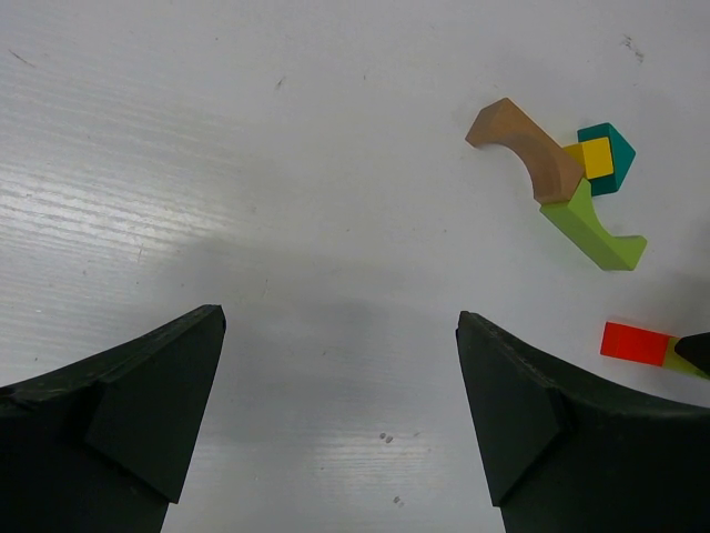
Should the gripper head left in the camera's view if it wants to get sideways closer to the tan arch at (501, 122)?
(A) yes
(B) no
B

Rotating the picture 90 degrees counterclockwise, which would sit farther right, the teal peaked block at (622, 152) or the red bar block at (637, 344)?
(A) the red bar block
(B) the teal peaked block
A

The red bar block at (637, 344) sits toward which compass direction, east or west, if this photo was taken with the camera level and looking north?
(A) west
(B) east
B

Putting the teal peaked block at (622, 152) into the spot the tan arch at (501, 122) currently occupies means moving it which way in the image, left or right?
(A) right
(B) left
B

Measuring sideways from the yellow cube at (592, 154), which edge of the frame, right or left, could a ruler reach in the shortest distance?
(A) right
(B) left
A

